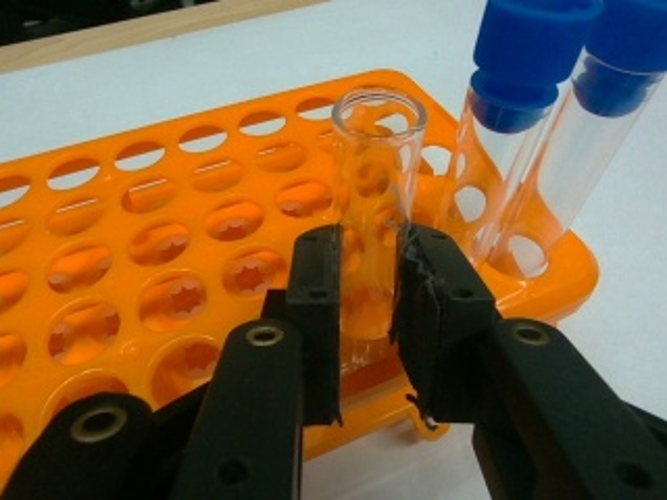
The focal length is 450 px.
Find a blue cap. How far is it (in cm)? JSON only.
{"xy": [534, 30], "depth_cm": 6.3}
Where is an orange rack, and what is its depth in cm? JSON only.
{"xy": [86, 257], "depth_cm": 13.1}
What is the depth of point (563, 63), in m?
0.07
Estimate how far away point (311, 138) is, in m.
0.16
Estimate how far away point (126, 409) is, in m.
0.06
